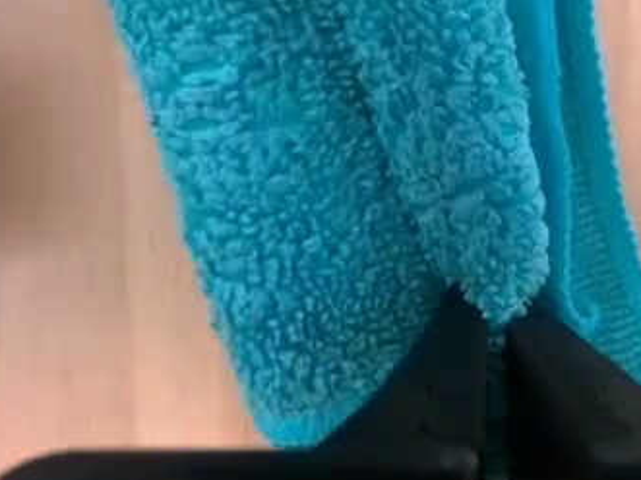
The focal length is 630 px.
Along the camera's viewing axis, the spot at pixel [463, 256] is 97 millimeters out.
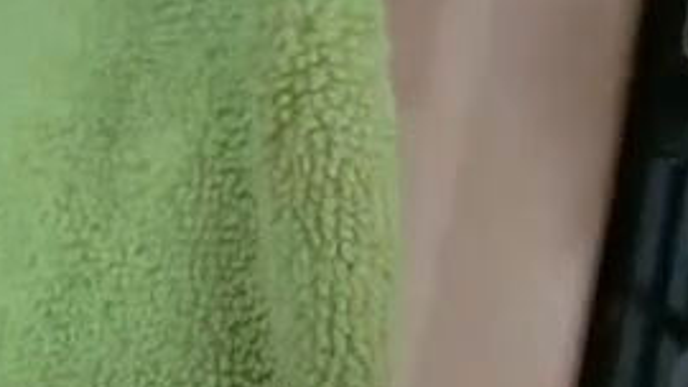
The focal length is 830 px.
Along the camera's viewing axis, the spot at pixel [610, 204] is 236 millimeters out.
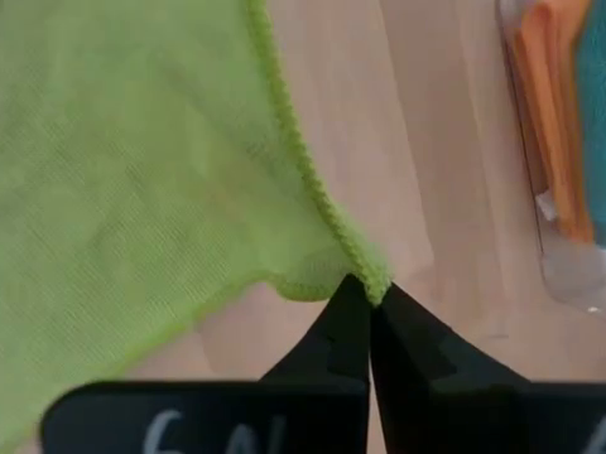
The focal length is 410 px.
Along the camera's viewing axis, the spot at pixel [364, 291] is 96 millimeters out.
